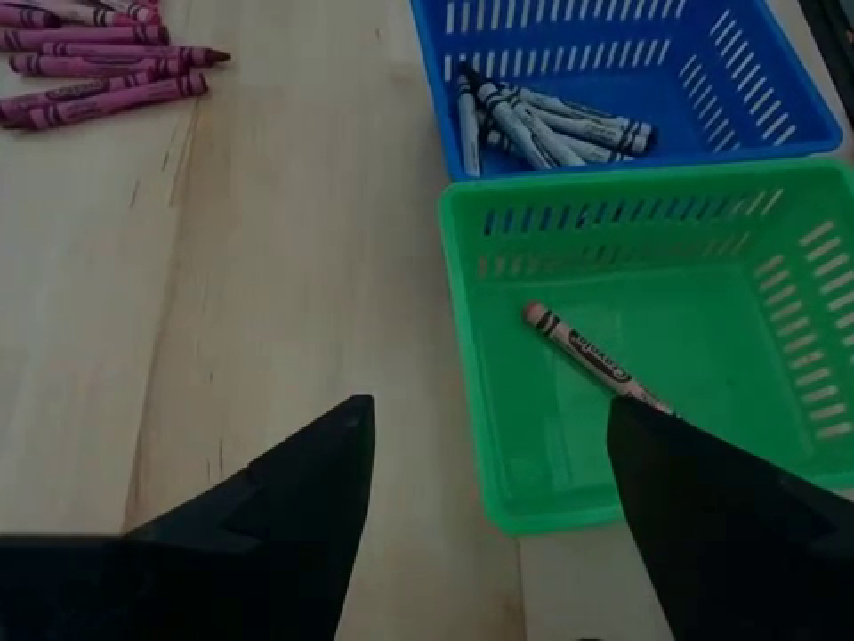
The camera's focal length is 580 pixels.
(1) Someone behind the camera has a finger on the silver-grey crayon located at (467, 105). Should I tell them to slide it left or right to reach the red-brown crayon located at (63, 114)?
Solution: Left
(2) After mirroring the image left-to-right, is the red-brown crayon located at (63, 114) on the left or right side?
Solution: Right
